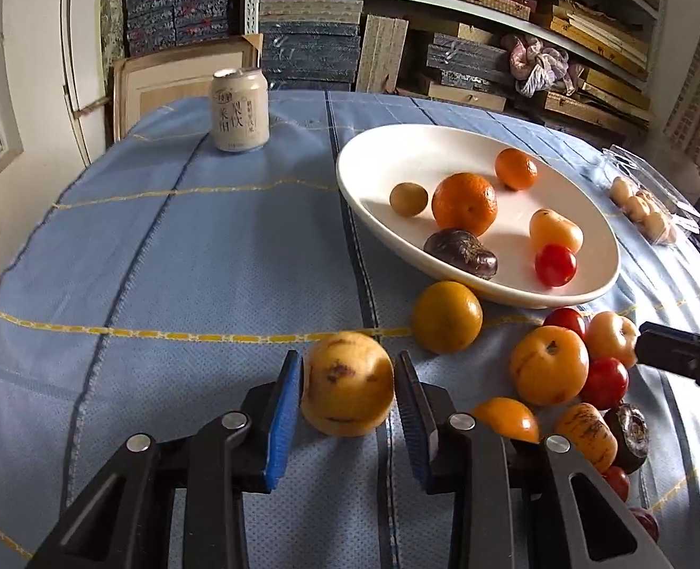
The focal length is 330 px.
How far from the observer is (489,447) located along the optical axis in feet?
0.227

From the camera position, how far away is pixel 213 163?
30.6 centimetres

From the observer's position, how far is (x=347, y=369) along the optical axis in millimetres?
116

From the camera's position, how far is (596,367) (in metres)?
0.146

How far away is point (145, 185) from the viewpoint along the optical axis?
27.3 centimetres

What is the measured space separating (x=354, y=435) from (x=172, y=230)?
203 millimetres

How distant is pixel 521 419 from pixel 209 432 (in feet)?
0.385

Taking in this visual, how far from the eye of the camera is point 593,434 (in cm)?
10.6

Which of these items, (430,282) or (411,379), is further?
(430,282)

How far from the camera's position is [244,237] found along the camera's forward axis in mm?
227

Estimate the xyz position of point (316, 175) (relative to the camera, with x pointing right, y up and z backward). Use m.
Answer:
(-0.032, 0.103, -0.295)

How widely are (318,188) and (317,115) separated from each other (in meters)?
0.224

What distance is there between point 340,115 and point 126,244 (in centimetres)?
35.2

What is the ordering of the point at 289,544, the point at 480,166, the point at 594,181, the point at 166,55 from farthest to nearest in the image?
the point at 166,55
the point at 594,181
the point at 480,166
the point at 289,544

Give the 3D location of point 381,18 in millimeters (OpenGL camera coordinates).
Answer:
(121, 1015, -932)

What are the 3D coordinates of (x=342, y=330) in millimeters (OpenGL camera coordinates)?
(-4, -26, -180)

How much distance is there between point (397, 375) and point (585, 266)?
0.207 m

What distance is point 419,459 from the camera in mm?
79

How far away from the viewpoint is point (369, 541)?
0.343 ft

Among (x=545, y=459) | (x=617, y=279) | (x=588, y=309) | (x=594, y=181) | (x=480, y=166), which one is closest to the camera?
(x=545, y=459)

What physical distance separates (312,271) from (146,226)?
0.152 m

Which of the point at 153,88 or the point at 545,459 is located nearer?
the point at 545,459
